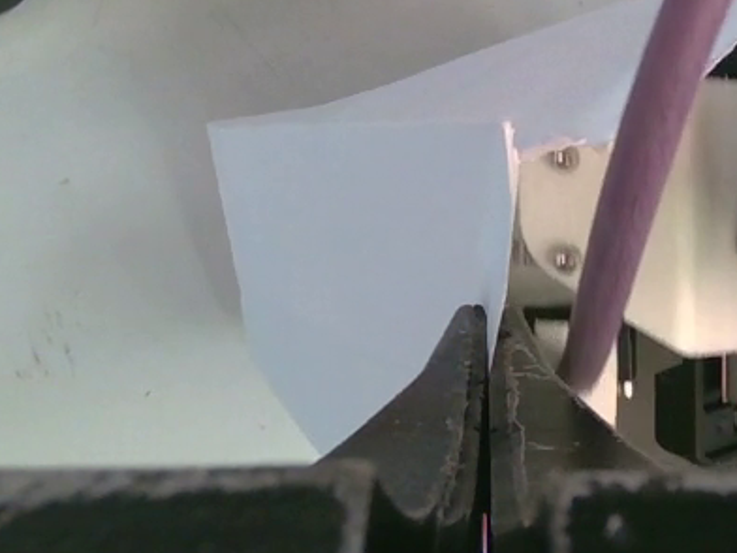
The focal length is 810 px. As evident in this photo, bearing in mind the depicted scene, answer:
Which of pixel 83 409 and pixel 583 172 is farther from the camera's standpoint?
pixel 83 409

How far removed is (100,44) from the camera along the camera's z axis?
1.505 feet

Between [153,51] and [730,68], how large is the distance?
0.345 m

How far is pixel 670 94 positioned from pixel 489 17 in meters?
0.403

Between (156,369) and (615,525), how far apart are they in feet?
1.295

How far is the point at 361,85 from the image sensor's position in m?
0.455

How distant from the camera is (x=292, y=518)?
3.4 centimetres

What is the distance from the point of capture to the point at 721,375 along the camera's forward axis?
0.634ft

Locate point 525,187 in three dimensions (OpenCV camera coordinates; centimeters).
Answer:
(3.0, -1.7, 15.3)

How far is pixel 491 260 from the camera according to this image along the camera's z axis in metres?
0.146

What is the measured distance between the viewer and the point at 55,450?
39.9cm

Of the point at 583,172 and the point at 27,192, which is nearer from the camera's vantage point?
the point at 583,172

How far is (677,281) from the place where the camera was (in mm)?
152

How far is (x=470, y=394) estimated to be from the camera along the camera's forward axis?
101 millimetres

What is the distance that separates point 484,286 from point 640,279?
0.103 ft

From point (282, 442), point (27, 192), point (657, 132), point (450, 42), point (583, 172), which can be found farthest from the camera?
point (450, 42)

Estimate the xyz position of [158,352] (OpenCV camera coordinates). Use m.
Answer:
(-0.098, 0.036, 0.412)

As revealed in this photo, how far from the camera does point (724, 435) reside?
7.76 inches

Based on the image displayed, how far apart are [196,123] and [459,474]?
396mm

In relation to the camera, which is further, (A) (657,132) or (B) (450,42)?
(B) (450,42)

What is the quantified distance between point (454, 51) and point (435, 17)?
0.025 meters

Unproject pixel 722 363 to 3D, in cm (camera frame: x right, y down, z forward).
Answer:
(8.9, 2.2, 19.2)

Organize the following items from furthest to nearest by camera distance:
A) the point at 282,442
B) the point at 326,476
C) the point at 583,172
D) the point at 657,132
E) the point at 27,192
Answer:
the point at 27,192
the point at 282,442
the point at 583,172
the point at 657,132
the point at 326,476
